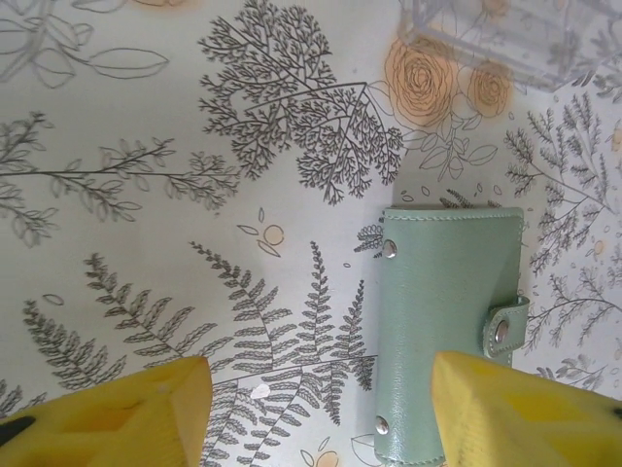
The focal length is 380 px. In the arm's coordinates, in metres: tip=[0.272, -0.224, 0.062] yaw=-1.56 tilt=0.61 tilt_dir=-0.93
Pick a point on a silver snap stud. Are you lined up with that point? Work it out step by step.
Silver snap stud: pixel (390, 248)
Spot straight below the gripper: (255, 319)
Gap right in the image ≈ 0.050 m
Gap up in the image ≈ 0.023 m
Image right, in the arm's axes = (cos(yaw), sin(yaw)) = (cos(-1.56), sin(-1.56)) = (0.011, -1.000)
Image up, in the arm's axes = (-sin(yaw), cos(yaw)) = (1.000, 0.011)
Move = gap right × image right + gap up × image up = 0.050 × (0.011, -1.000) + 0.023 × (1.000, 0.011) = (0.024, -0.050) m
Target = tip + move = (0.272, -0.224) + (0.024, -0.050) = (0.296, -0.274) m
Distance to move = √(0.024² + (-0.050)²) = 0.055 m
Lined up (within 0.02 m)? 0.055 ≥ 0.02, so no
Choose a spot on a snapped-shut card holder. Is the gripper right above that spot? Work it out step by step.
Snapped-shut card holder: pixel (450, 297)
Spot straight below the gripper: (255, 319)
Gap right in the image ≈ 0.073 m
Gap up in the image ≈ 0.003 m
Image right, in the arm's axes = (cos(yaw), sin(yaw)) = (cos(-1.56), sin(-1.56)) = (0.011, -1.000)
Image up, in the arm's axes = (-sin(yaw), cos(yaw)) = (1.000, 0.011)
Move = gap right × image right + gap up × image up = 0.073 × (0.011, -1.000) + 0.003 × (1.000, 0.011) = (0.004, -0.073) m
Target = tip + move = (0.272, -0.224) + (0.004, -0.073) = (0.276, -0.297) m
Distance to move = √(0.004² + (-0.073)²) = 0.073 m
Lined up (within 0.02 m)? 0.073 ≥ 0.02, so no
